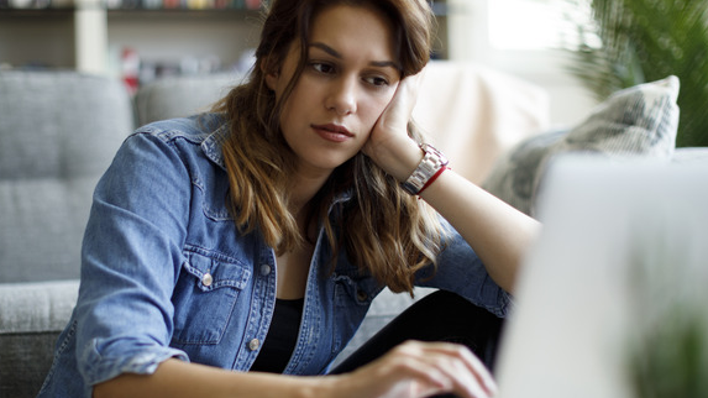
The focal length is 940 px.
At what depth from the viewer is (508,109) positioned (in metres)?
2.54

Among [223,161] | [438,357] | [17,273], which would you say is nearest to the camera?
[438,357]

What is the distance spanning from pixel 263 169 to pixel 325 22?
0.22 meters

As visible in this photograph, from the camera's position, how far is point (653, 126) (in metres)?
1.59

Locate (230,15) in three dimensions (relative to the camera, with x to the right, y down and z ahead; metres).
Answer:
(-0.47, -0.70, 3.59)

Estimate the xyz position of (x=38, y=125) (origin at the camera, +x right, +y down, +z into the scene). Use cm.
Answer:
(-75, -18, 221)

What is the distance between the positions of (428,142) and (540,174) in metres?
0.42

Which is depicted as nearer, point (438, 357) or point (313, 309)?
point (438, 357)

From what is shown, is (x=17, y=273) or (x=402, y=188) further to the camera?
(x=17, y=273)

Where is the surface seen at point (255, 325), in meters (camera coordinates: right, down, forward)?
(-0.13, 0.17, 1.26)

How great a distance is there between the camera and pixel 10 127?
2180 millimetres

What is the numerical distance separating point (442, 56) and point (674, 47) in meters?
1.02

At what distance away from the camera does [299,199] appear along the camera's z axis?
1.38m

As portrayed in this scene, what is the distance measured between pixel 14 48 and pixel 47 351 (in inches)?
83.0

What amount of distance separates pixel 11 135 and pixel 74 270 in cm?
36

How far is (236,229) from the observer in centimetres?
124

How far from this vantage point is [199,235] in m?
1.18

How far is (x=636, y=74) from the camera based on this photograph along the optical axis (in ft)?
9.30

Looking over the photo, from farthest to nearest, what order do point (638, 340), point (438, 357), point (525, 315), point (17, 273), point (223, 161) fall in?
point (17, 273) → point (223, 161) → point (438, 357) → point (525, 315) → point (638, 340)

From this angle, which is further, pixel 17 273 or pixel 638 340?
pixel 17 273

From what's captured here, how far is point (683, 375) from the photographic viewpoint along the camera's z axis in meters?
0.43

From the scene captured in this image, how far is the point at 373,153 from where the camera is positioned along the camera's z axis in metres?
1.36

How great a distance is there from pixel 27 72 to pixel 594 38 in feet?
6.00
